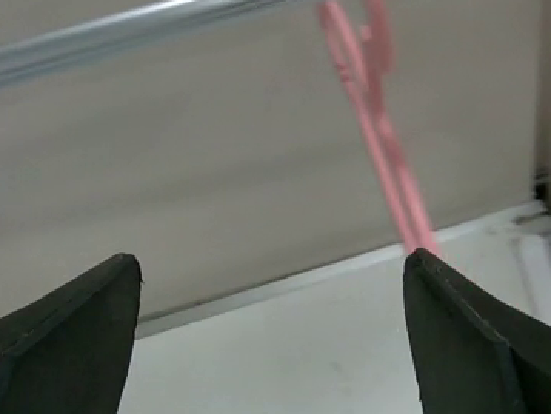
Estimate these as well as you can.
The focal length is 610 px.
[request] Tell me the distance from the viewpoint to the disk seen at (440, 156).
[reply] The camera can't see the disk from here.
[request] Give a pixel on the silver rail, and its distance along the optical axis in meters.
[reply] (179, 5), 0.269 m
